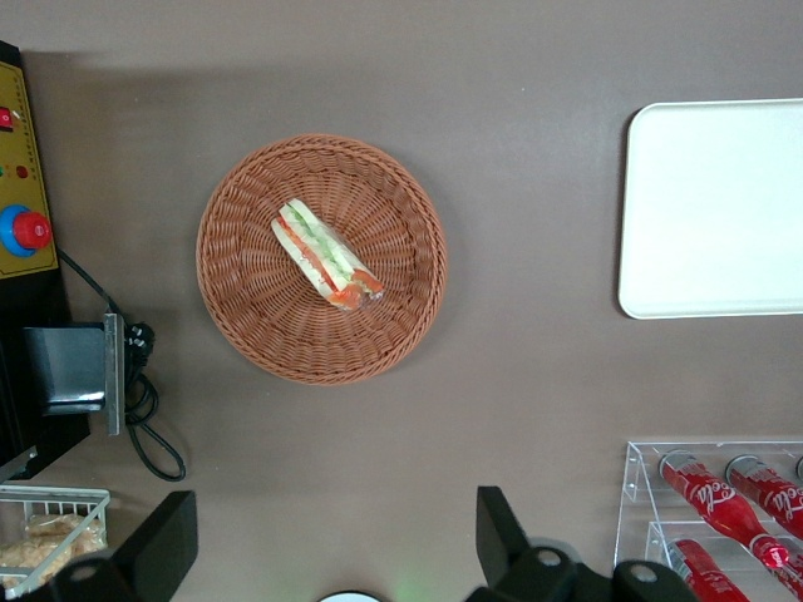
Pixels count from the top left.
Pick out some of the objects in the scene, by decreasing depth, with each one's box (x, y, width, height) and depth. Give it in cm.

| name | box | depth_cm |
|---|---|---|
| clear acrylic bottle rack | [614, 441, 189, 161] | 68.3 |
| white wire basket | [0, 485, 110, 114] | 67.6 |
| plastic-wrapped bread | [0, 514, 107, 74] | 64.5 |
| white rectangular tray | [619, 99, 184, 220] | 60.8 |
| round wicker basket | [196, 134, 251, 251] | 60.4 |
| red cola bottle | [725, 455, 78, 83] | 57.6 |
| red cola bottle | [659, 450, 129, 118] | 56.2 |
| black and yellow machine | [0, 41, 89, 441] | 56.1 |
| red cola bottle | [667, 539, 83, 63] | 55.5 |
| wrapped sandwich | [271, 198, 113, 113] | 50.1 |

